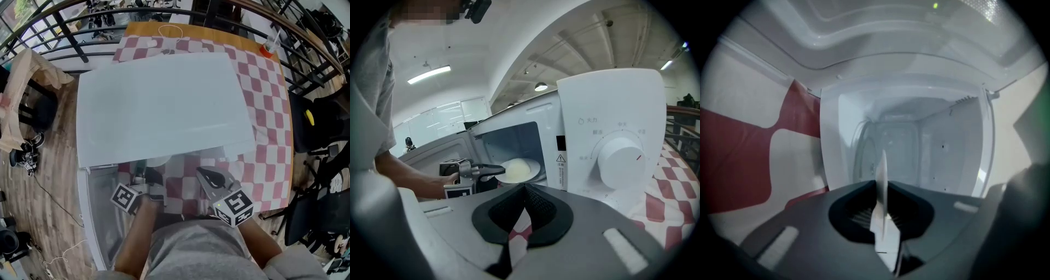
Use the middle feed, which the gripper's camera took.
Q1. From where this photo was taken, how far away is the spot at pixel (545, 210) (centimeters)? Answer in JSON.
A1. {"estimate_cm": 6.5}

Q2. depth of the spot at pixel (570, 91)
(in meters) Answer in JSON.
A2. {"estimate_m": 0.057}

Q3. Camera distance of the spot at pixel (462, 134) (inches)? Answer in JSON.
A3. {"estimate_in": 10.6}

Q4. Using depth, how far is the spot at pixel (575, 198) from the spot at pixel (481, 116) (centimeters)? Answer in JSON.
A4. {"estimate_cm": 352.3}

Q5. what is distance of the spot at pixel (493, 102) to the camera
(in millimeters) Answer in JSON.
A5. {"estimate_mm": 3177}

